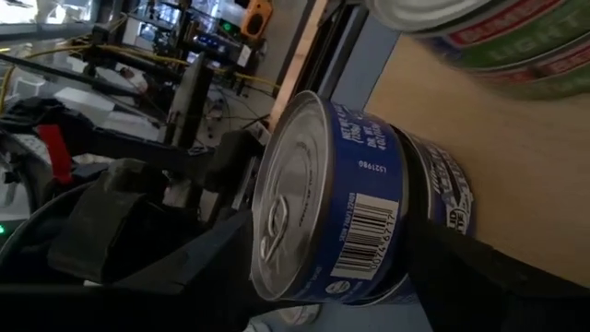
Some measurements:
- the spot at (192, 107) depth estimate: 43.7 in
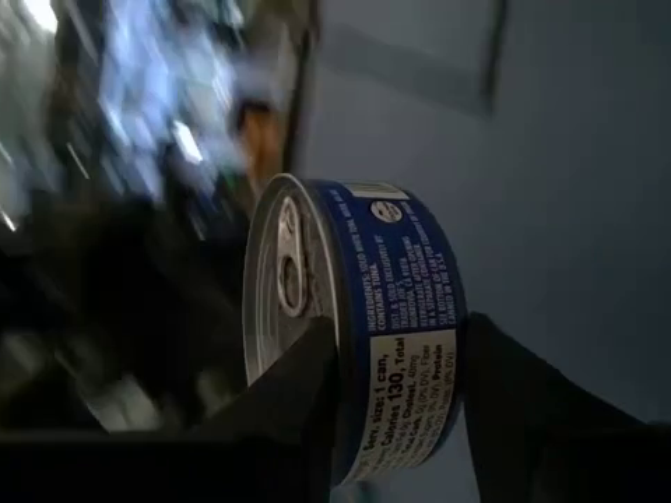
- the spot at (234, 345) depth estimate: 9.4 in
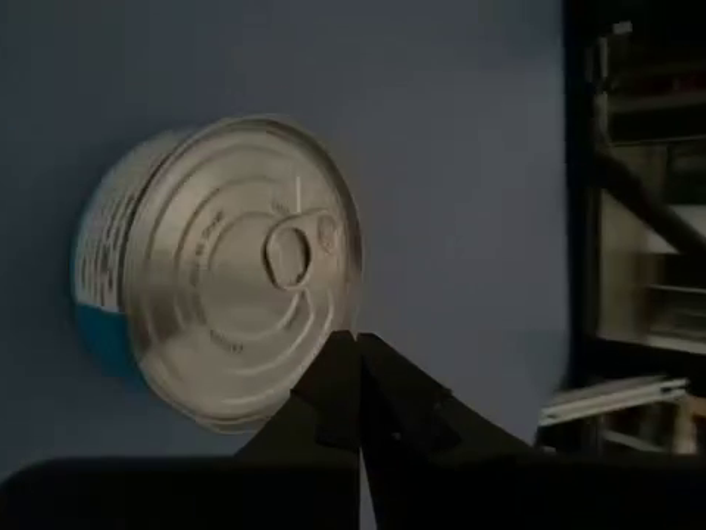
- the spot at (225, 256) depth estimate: 4.9 in
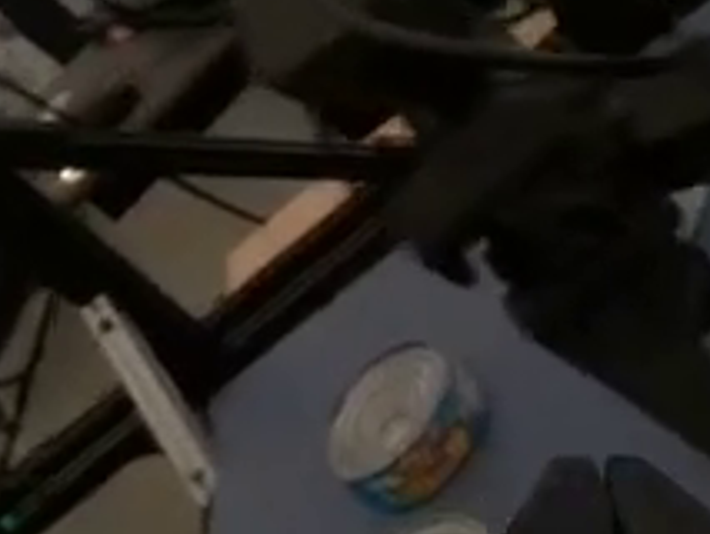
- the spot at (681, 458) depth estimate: 17.0 in
